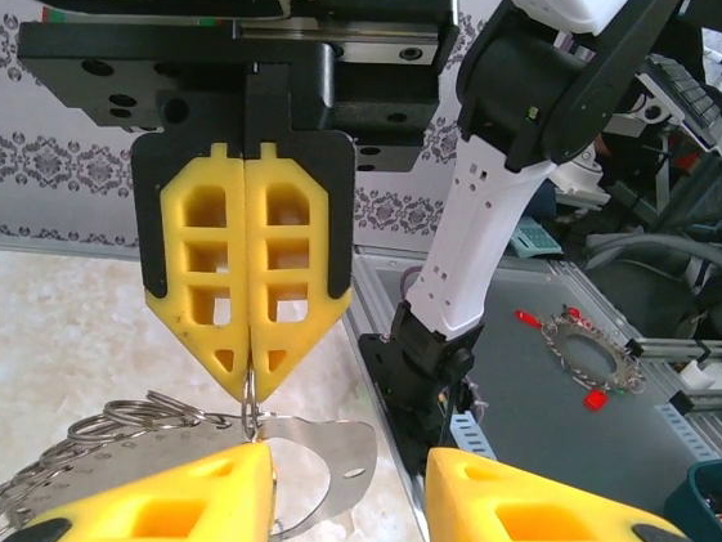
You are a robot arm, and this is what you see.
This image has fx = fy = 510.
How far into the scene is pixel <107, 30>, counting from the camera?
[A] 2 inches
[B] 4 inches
B
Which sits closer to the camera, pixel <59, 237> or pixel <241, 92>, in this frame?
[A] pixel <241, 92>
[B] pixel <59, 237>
A
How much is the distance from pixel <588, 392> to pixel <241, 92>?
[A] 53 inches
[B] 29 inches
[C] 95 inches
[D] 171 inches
B
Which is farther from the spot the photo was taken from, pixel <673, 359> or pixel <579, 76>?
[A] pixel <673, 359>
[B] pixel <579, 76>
A
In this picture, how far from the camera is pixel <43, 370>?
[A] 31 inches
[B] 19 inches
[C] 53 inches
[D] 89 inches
B
